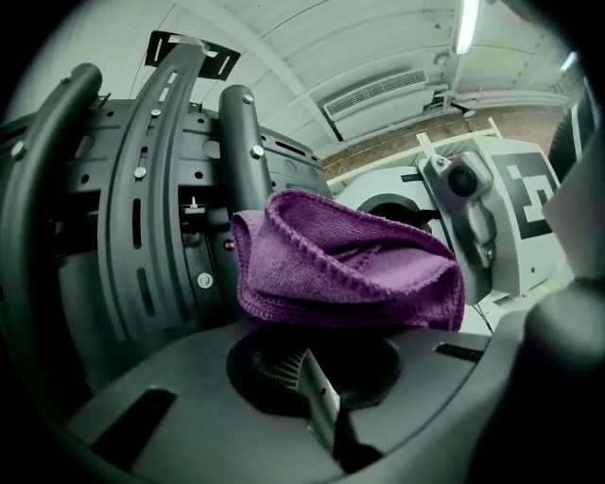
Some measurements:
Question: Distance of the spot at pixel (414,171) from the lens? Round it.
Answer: 0.10 m

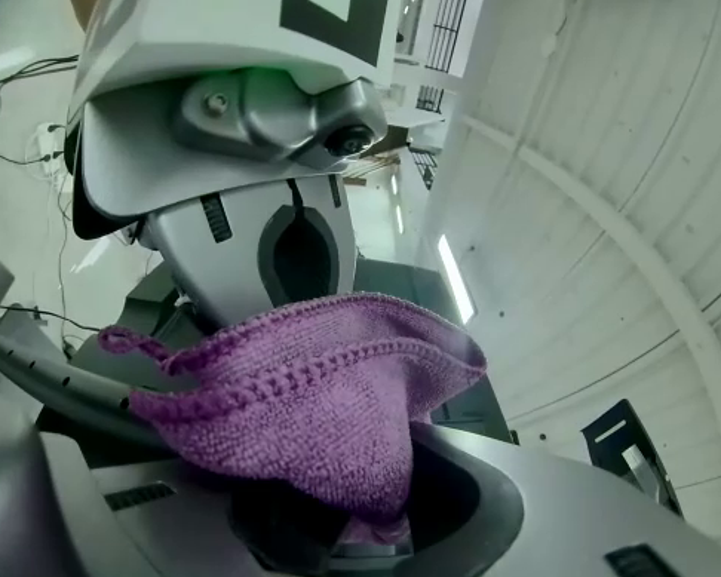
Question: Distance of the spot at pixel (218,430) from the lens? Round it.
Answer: 0.06 m

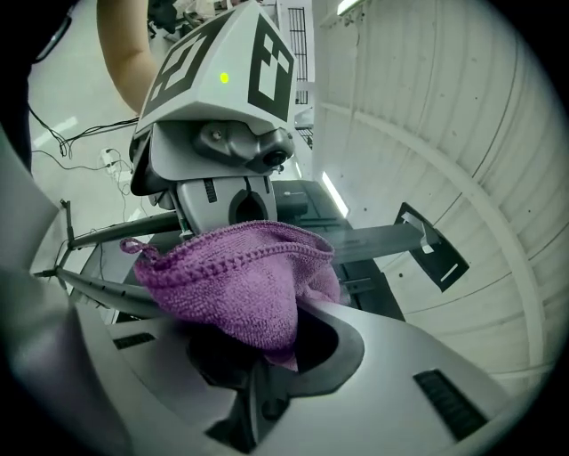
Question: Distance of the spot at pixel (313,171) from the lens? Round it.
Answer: 3.83 m

